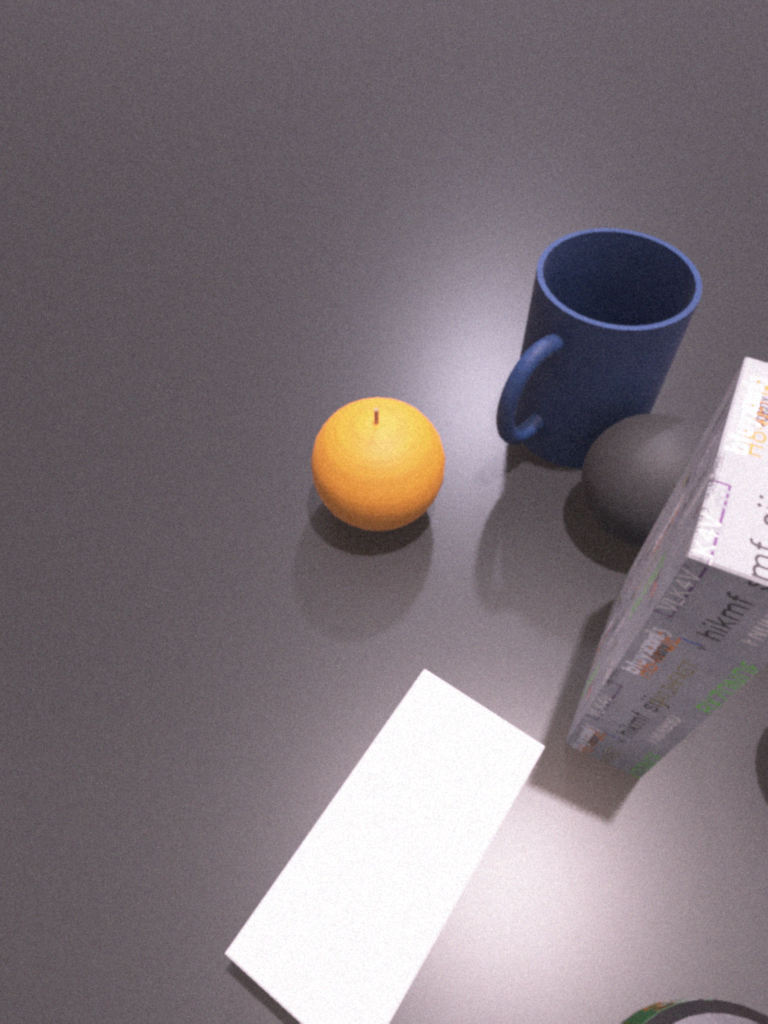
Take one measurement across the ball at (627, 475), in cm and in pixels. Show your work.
Physical size ~ 6.5 cm
Opposite edges: (600, 526), (661, 414)
Size in the image = sqrt((661 - 600)**2 + (526 - 414)**2) = 128 px
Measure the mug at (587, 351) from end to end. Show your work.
Physical size ~ 13.4 cm
Opposite edges: (543, 457), (639, 232)
Size in the image = sqrt((639 - 543)**2 + (457 - 232)**2) = 245 px
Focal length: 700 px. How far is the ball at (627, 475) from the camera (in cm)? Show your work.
Depth = focal length * physical size / size in the image = 700 * 6.5 / 128 = 35.5 cm
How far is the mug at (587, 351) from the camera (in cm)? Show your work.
Depth = focal length * physical size / size in the image = 700 * 13.4 / 245 = 38.3 cm
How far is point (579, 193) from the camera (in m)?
0.593
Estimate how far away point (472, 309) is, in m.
0.511
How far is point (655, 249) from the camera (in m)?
0.380
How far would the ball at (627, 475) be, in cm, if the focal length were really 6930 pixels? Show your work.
Depth = focal length * physical size / size in the image = 6930 * 6.5 / 128 = 351.9 cm
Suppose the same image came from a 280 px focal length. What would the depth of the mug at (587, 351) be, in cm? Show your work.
Depth = focal length * physical size / size in the image = 280 * 13.4 / 245 = 15.3 cm
